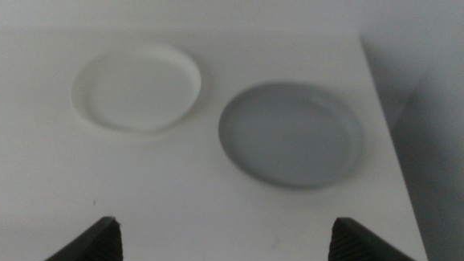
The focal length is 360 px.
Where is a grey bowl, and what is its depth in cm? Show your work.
Location: (291, 132)
Edge pixels: (218, 125), (364, 145)
Span in the image = sqrt((364 - 218)**2 + (145 - 125)**2) = 147 px
Real span ~ 18.8 cm
Depth = focal length * real span / span in the image = 360 * 18.8 / 147 = 46.0 cm
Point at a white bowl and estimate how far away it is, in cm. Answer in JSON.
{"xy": [136, 87], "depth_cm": 55.9}
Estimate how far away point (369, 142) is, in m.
0.475
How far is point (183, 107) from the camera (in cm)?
53.0
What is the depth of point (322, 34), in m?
0.621
